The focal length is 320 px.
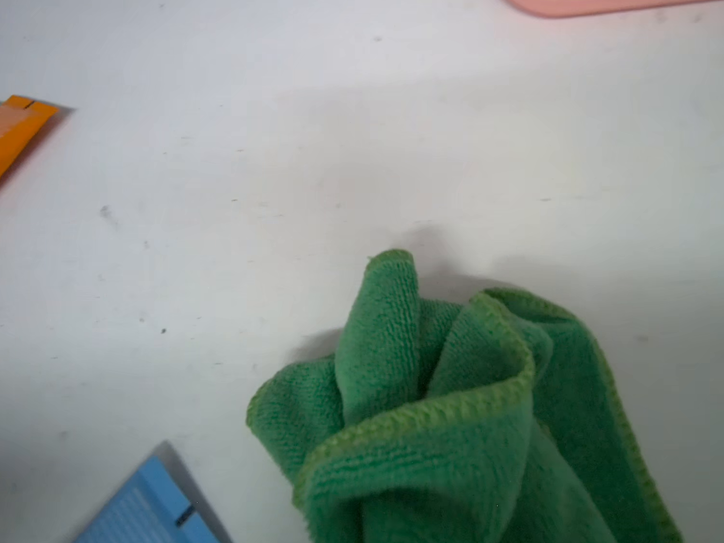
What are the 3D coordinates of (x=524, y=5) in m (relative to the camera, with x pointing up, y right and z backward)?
(0.114, 0.075, -0.141)

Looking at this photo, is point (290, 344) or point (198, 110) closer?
point (290, 344)

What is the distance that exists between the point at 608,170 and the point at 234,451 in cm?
17.6

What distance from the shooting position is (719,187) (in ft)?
0.371

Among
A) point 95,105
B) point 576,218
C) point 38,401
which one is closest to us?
point 576,218

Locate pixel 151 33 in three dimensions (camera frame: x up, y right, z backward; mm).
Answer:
(117, -110, -177)

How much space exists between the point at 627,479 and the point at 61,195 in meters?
0.239

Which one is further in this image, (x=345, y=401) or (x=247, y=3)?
(x=247, y=3)

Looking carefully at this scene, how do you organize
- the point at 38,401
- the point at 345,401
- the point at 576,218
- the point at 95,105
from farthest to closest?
the point at 95,105, the point at 38,401, the point at 576,218, the point at 345,401

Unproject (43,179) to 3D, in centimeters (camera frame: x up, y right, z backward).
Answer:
(4.1, -15.0, -16.4)

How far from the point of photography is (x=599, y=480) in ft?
0.280

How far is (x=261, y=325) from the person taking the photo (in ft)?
0.431

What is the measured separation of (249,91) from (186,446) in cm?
14.3

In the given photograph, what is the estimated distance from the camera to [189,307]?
0.452ft

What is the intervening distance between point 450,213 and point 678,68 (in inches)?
4.46

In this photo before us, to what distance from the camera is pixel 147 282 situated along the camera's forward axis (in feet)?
0.470

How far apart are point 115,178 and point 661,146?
0.236 metres

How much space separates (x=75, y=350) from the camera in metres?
0.142

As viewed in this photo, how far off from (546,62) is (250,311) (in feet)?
0.527

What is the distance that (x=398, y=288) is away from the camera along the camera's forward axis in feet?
0.285

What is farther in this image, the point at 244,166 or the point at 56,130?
the point at 56,130

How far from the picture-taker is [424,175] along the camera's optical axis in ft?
0.437

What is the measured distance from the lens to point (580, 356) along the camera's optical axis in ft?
0.287
